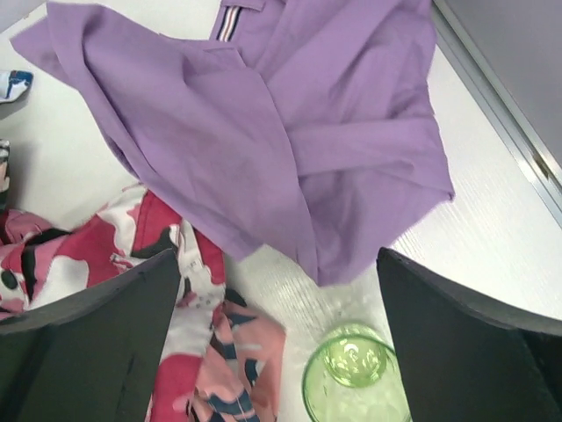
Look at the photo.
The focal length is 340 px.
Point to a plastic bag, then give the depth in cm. I can't see the plastic bag here.
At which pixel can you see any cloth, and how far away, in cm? (x=262, y=114), 29.7 centimetres
